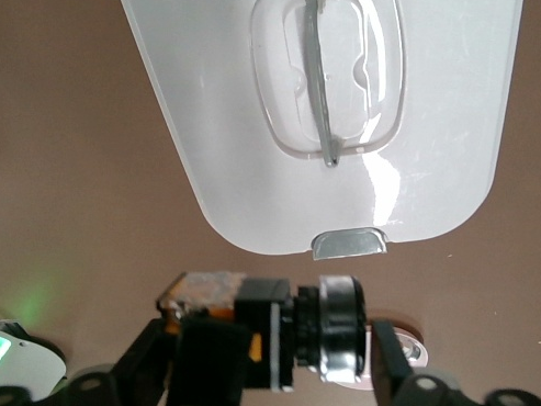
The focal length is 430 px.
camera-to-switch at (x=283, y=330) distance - 14.4 cm
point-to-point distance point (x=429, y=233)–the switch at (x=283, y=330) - 24.9 cm
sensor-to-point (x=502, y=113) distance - 28.3 cm
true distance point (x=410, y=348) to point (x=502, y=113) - 52.1 cm
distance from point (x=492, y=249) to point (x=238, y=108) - 45.1 cm
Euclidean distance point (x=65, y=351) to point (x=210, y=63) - 71.1 cm
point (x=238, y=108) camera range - 29.3 cm
